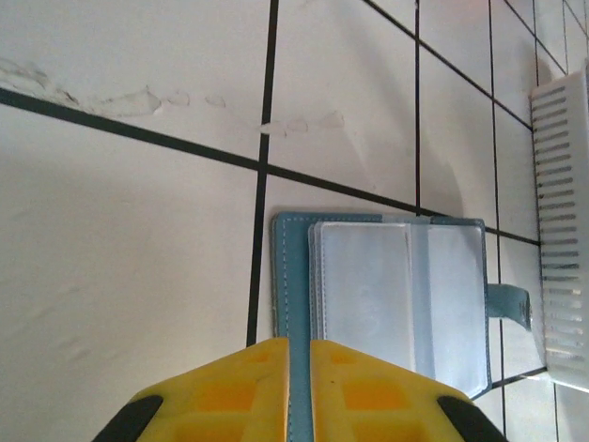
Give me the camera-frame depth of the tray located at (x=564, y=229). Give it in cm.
28.6 centimetres.
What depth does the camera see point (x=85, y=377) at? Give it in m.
0.093 metres.
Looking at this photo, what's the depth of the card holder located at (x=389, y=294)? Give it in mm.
160 millimetres.
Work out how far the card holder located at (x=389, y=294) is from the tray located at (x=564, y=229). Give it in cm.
21.2 centimetres.
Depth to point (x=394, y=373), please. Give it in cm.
7.1 centimetres.
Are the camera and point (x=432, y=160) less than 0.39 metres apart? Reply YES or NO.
YES.
